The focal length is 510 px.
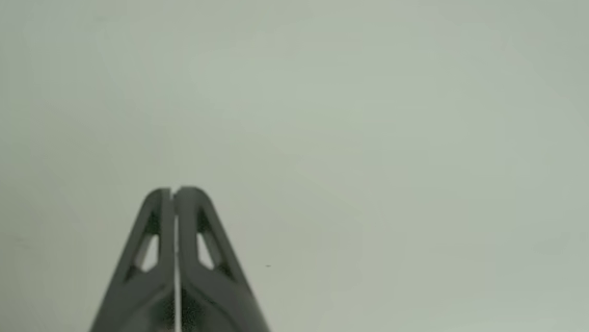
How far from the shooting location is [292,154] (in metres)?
0.731

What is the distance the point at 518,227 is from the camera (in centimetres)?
85.8

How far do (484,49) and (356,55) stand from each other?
15.5 cm

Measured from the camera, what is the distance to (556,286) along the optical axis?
936 millimetres

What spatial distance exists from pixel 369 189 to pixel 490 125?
17.6 centimetres

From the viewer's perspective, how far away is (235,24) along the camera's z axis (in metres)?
0.620

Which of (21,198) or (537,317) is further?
(537,317)

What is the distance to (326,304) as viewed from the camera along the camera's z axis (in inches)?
35.24

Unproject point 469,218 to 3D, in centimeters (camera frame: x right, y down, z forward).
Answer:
(25.1, 7.6, 83.7)

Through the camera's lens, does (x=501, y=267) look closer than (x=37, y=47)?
No

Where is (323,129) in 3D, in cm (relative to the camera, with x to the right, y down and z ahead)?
(3.7, -5.0, 71.7)

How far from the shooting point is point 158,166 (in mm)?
706

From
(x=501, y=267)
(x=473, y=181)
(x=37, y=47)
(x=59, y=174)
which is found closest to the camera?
(x=37, y=47)

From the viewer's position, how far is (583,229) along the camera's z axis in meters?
0.875

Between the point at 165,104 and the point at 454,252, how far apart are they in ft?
1.668

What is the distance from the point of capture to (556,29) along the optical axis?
0.694 meters

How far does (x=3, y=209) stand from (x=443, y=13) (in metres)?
0.661

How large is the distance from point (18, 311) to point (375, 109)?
681 mm

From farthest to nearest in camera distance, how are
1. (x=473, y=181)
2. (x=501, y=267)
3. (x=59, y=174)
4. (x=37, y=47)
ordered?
(x=501, y=267) > (x=473, y=181) > (x=59, y=174) > (x=37, y=47)

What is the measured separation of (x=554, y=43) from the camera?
0.702 metres

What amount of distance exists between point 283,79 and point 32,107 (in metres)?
0.336

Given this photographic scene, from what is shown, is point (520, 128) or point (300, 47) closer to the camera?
point (300, 47)

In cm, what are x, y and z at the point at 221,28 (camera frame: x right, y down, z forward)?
(-8.7, -16.9, 61.9)
